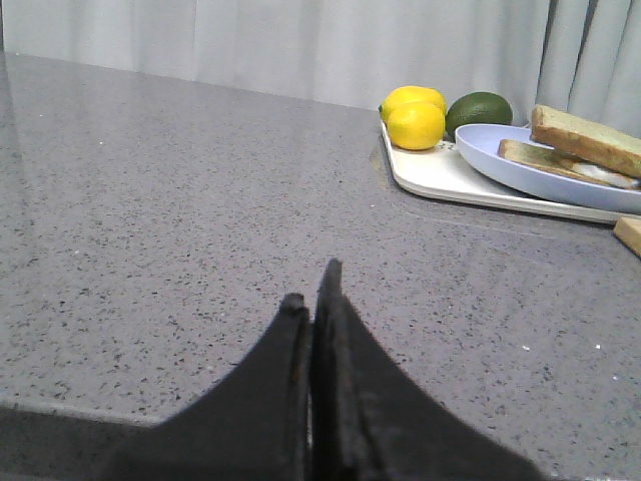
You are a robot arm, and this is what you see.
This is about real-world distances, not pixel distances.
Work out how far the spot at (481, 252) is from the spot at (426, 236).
Approx. 4.0 centimetres.
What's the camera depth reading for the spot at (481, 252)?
Approx. 35.8 centimetres.
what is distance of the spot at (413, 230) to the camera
Approx. 37.3 centimetres.
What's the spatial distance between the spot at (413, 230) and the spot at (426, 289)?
Approx. 8.1 centimetres.
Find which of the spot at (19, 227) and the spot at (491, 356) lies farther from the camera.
The spot at (19, 227).
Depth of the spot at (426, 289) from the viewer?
Approx. 29.9 centimetres.
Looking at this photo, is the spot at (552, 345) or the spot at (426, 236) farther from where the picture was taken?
The spot at (426, 236).
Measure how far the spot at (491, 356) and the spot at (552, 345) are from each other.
Approx. 4.2 centimetres.
